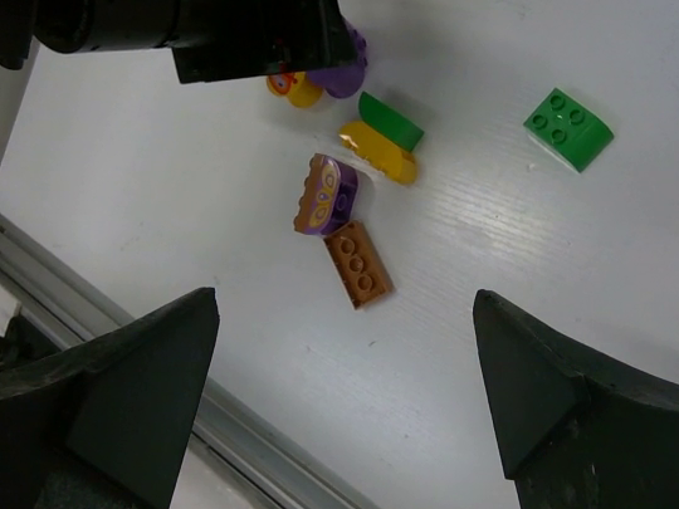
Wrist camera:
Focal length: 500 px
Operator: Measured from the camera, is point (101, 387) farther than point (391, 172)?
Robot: No
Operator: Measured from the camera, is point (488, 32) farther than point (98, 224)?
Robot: No
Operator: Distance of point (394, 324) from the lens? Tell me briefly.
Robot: Around 37.9cm.
